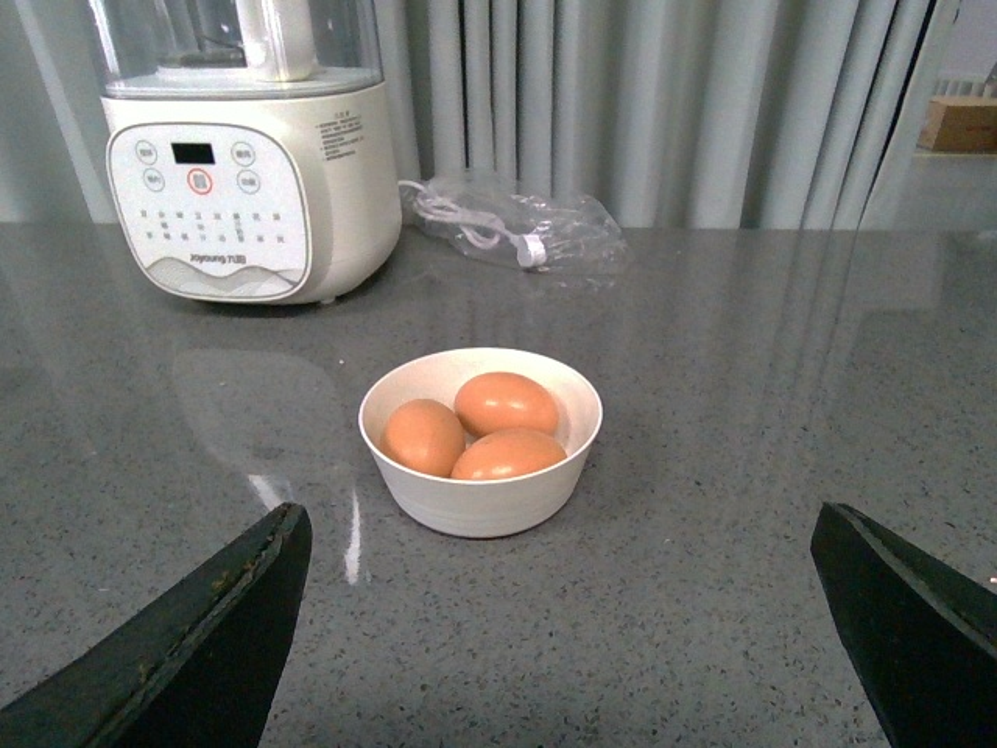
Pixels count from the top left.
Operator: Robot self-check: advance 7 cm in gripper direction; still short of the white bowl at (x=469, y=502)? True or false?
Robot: true
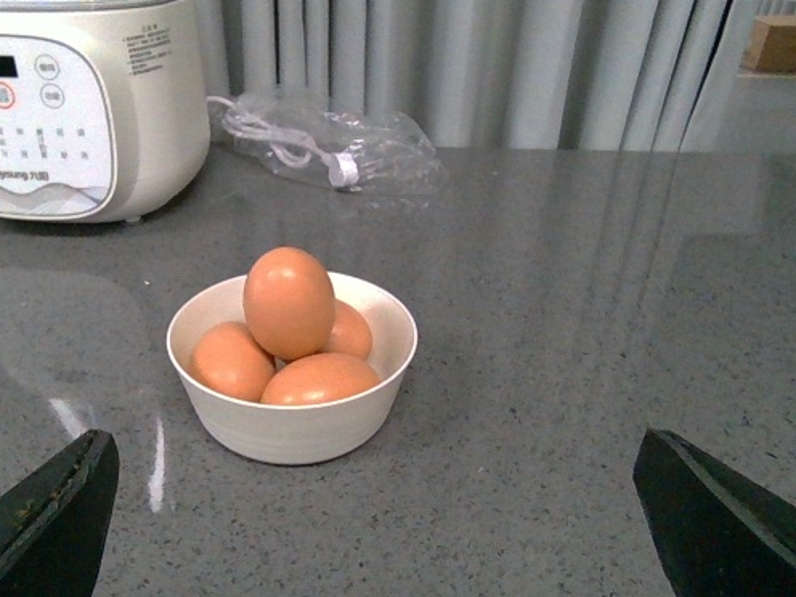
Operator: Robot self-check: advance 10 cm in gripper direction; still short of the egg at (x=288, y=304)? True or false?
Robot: true
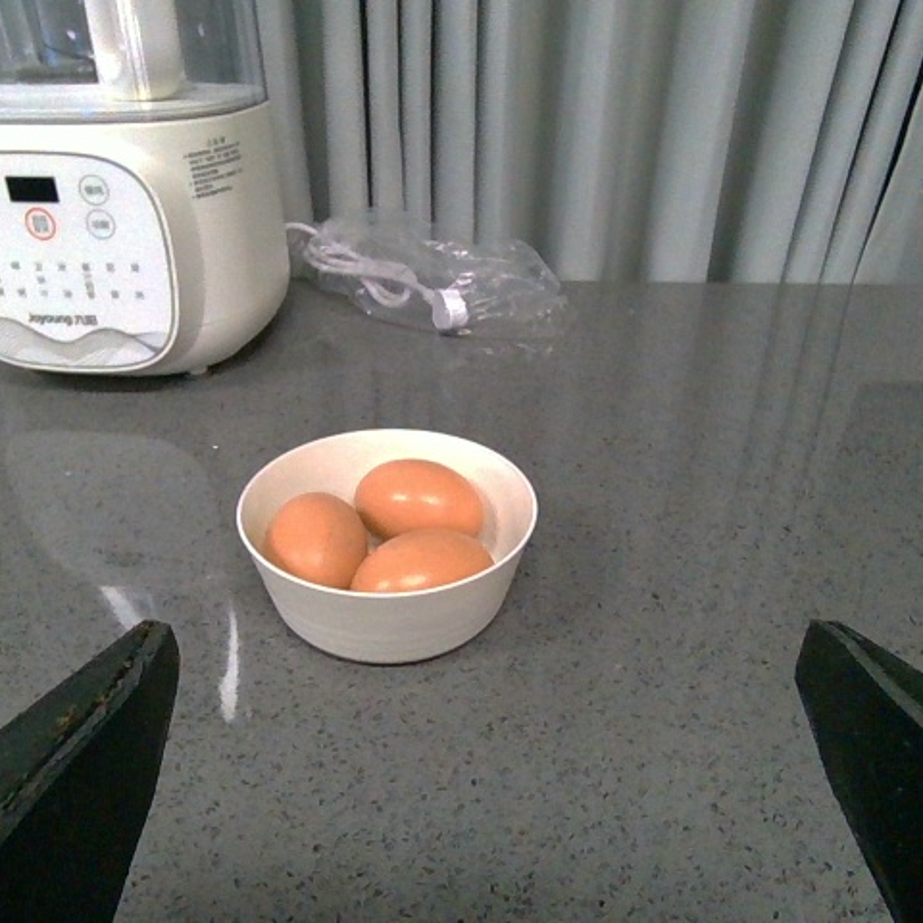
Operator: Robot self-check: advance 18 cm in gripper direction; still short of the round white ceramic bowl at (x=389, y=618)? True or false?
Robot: false
